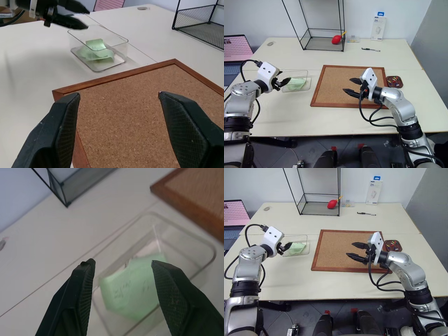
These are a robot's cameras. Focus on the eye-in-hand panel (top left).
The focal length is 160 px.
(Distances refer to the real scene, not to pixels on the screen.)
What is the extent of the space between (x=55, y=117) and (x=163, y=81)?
0.946 feet

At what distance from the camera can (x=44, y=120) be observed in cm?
6.7

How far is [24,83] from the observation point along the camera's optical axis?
0.308 metres

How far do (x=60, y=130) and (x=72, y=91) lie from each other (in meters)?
0.237

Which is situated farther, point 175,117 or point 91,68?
point 91,68

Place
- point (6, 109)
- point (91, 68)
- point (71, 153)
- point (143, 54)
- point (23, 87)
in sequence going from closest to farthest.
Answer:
point (71, 153), point (6, 109), point (23, 87), point (91, 68), point (143, 54)

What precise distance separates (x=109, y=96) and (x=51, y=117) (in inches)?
8.57

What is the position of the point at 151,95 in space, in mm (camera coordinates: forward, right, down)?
(289, 69, 21)

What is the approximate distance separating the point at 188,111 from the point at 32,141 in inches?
2.56

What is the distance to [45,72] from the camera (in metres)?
0.335

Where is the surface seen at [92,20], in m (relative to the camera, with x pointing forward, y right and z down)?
(0.613, -0.074, -0.244)

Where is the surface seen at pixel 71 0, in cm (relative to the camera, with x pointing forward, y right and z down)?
(32.9, -8.5, -17.3)

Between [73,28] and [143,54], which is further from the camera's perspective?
[143,54]

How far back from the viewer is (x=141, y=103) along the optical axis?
10.73 inches

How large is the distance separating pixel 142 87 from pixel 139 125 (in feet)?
0.299

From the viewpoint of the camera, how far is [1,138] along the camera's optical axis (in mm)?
217

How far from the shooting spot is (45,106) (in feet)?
0.865

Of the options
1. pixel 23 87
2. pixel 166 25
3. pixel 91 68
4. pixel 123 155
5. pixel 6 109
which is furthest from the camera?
pixel 166 25

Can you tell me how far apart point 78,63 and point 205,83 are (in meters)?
0.269

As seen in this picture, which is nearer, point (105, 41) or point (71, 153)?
point (71, 153)

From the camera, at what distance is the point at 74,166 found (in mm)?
187

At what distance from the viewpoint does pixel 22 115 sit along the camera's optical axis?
0.248 meters

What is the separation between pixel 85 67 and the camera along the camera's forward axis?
0.354 meters
